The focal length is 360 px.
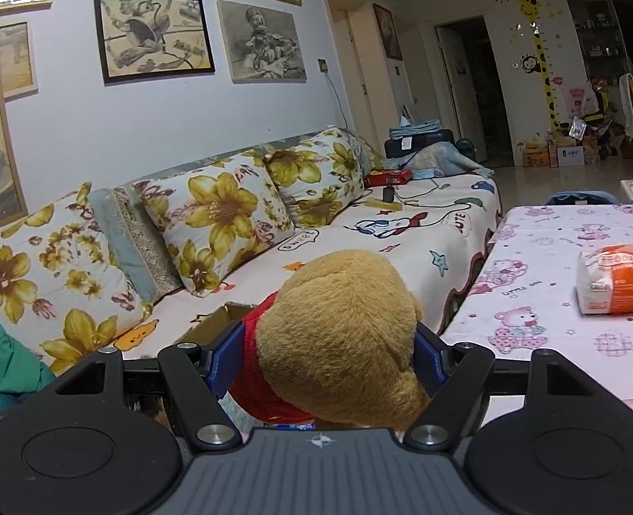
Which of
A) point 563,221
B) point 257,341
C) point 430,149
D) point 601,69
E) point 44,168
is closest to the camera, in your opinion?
point 257,341

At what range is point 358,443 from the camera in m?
0.054

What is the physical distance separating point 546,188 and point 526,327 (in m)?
2.371

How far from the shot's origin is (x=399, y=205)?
123.4 centimetres

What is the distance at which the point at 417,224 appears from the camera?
3.398ft

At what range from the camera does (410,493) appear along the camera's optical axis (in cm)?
4.3

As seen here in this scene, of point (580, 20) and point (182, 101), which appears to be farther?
point (580, 20)

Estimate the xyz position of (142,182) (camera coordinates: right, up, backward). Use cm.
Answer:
(-43.6, 18.1, -82.6)

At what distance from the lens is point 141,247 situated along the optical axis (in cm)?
85.3

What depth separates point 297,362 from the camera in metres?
0.101

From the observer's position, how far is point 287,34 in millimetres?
1451

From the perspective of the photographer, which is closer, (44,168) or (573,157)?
(44,168)

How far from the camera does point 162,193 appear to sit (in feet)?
2.689

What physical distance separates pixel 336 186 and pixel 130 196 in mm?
674

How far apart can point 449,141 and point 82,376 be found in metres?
1.716

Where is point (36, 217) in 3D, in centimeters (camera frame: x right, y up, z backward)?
(-58.1, 7.4, -59.0)

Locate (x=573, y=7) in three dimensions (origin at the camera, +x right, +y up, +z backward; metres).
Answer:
(2.573, 2.466, -2.304)

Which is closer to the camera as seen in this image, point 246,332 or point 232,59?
point 246,332

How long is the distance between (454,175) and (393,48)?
1.543 m

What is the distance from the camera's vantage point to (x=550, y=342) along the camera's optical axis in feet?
1.004

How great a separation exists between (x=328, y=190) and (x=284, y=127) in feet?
1.455

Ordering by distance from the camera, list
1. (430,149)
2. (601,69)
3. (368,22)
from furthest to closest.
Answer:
(601,69)
(368,22)
(430,149)

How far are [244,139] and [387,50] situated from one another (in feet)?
5.447
